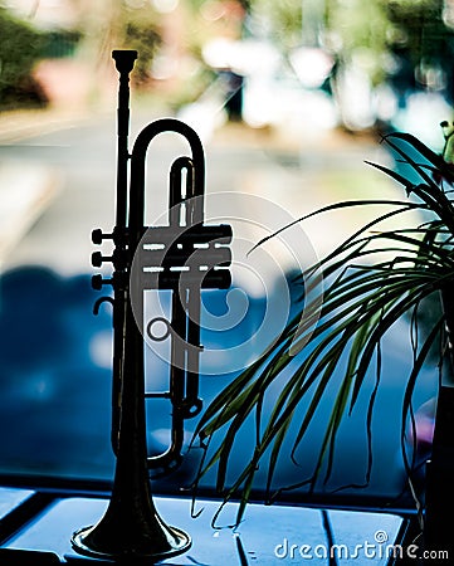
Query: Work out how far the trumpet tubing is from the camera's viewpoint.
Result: About 6 ft.
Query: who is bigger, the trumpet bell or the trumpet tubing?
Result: The trumpet tubing.
